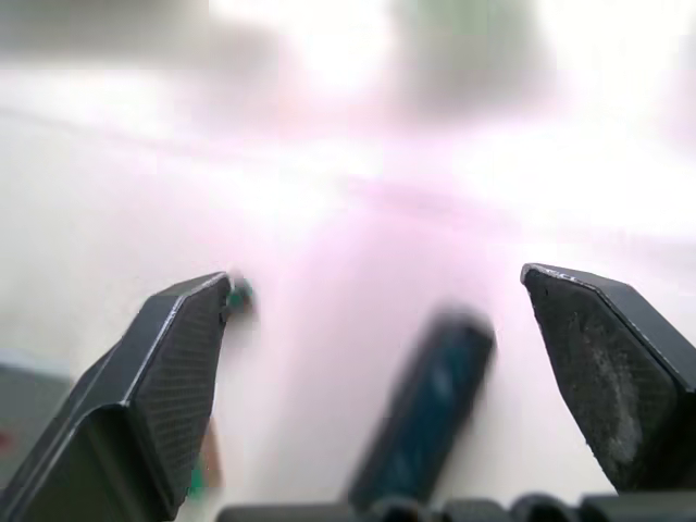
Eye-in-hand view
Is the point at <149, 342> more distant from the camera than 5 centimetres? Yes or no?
yes

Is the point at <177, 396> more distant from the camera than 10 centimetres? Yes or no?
no

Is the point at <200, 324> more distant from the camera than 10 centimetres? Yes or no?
no

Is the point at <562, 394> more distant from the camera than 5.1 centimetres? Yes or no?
yes

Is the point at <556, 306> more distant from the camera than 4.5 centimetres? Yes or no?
yes

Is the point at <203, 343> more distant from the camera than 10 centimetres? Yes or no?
no

